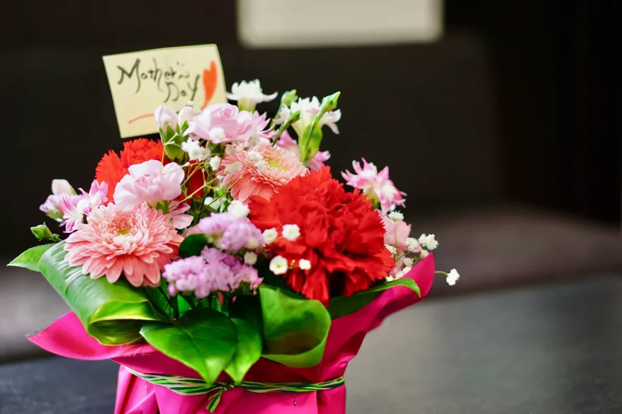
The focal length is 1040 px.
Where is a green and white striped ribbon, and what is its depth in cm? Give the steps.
Pixel: (226, 385)
Edges: (125, 366), (343, 383)
Span in the image = √((343 − 125)² + (383 − 366)²) = 219 px
Real span ≈ 11.2 cm
Depth = focal length × real span ÷ span in the image = 1040 × 11.2 ÷ 219 = 53.2 cm
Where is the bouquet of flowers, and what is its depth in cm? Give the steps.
Pixel: (228, 260)
Edges: (10, 263), (434, 235)
Span in the image = √((434 − 10)² + (263 − 235)²) = 425 px
Real span ≈ 21.2 cm
Depth = focal length × real span ÷ span in the image = 1040 × 21.2 ÷ 425 = 51.9 cm
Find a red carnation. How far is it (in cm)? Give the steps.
Pixel: (326, 235)
Edges: (279, 190), (373, 281)
Span in the image = √((373 − 279)² + (281 − 190)²) = 131 px
Real span ≈ 6.4 cm
Depth = focal length × real span ÷ span in the image = 1040 × 6.4 ÷ 131 = 50.8 cm
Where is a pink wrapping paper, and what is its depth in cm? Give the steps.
Pixel: (265, 369)
Edges: (31, 341), (426, 291)
Span in the image = √((426 − 31)² + (341 − 291)²) = 398 px
Real span ≈ 20.6 cm
Depth = focal length × real span ÷ span in the image = 1040 × 20.6 ÷ 398 = 53.8 cm
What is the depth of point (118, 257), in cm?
50.5
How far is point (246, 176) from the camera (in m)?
0.544
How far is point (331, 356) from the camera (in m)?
0.538
